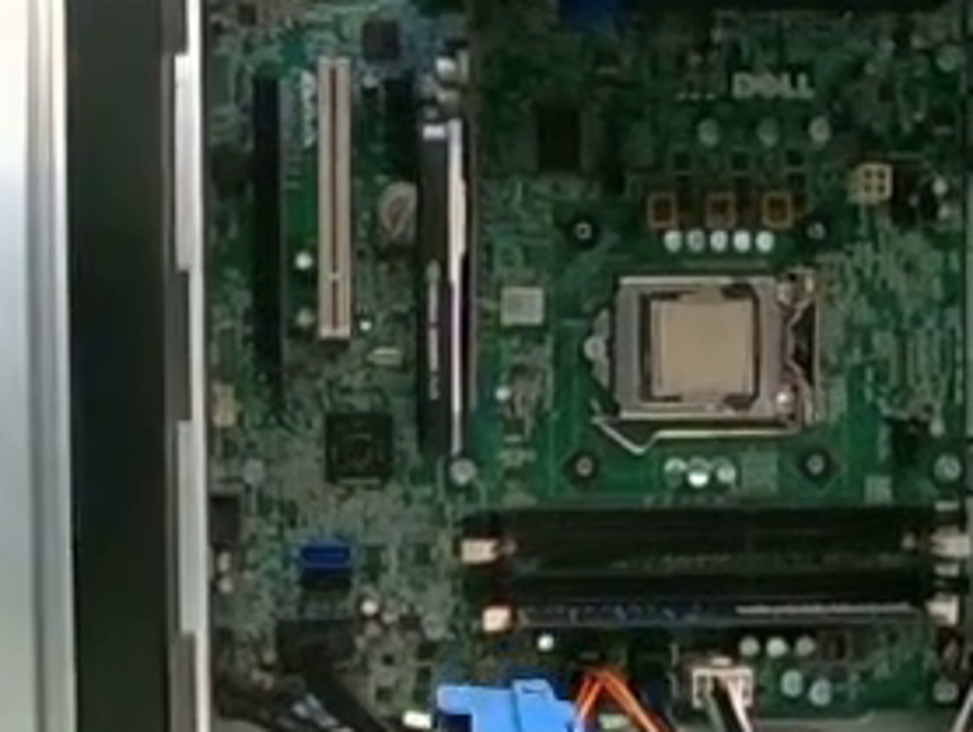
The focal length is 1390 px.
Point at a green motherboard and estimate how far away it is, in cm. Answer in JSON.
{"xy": [607, 288], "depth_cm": 43.9}
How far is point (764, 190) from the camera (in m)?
0.440
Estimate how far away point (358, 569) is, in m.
0.438
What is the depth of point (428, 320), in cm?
36.8
